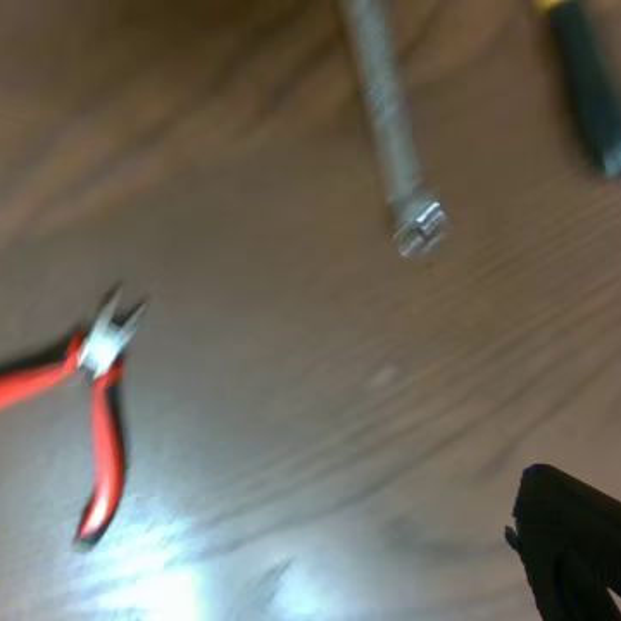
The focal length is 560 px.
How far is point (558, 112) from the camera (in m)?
0.240
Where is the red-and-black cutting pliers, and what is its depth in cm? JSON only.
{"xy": [92, 351], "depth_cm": 24.1}
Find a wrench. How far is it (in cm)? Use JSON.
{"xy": [413, 200], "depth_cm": 24.0}
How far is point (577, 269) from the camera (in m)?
0.249
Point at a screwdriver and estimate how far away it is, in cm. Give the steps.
Position in the image: (597, 104)
Opposite edges: (567, 93), (612, 77)
Span in pixels = √((612 - 567)² + (93 - 77)²) = 48 px
Physical span ≈ 1.9 cm
Distance from the camera = focal length × physical span / span in pixels = 560 × 1.9 / 48 = 22.2 cm
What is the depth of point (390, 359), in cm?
24.9
